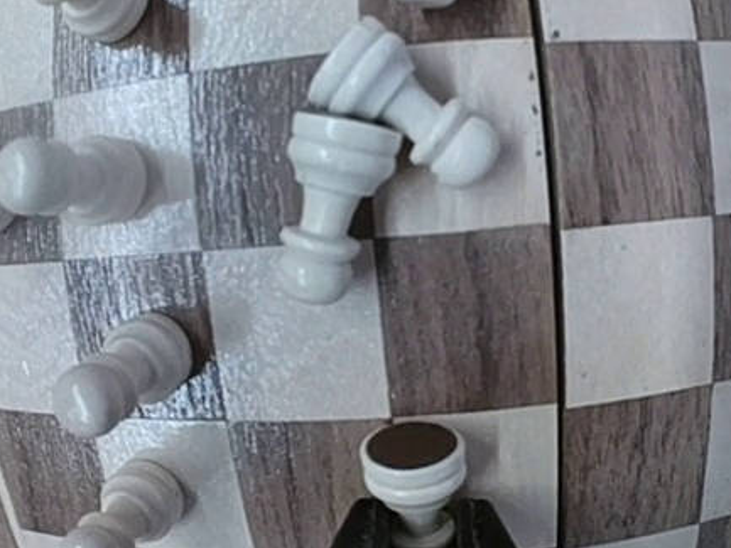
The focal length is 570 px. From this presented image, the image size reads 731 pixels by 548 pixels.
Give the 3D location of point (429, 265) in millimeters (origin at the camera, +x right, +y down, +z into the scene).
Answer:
(10, -1, 91)

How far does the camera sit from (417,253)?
91 millimetres

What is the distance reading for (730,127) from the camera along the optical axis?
0.08 meters

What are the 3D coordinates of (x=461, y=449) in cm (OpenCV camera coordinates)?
(1.4, 2.7, 8.5)

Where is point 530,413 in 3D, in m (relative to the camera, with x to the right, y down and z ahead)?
(0.028, 0.024, 0.093)

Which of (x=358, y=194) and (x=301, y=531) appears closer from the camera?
(x=358, y=194)

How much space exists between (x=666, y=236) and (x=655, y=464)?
1.66 inches

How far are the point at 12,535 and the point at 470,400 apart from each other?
0.11 meters

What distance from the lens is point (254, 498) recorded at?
0.10 m

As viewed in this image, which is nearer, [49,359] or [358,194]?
[358,194]

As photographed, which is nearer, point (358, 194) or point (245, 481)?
point (358, 194)

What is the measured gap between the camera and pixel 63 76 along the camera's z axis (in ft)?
0.30

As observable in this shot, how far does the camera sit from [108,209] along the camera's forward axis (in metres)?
0.09

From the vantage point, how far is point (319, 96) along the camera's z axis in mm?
76

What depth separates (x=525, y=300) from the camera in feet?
0.29

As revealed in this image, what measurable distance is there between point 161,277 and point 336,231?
1.38 inches

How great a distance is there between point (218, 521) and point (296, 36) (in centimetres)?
9.0

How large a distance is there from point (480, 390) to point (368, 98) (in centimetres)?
5.0

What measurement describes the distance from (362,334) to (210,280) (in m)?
0.03

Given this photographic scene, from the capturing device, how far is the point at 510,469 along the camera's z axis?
0.10 m

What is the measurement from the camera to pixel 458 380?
0.09 m
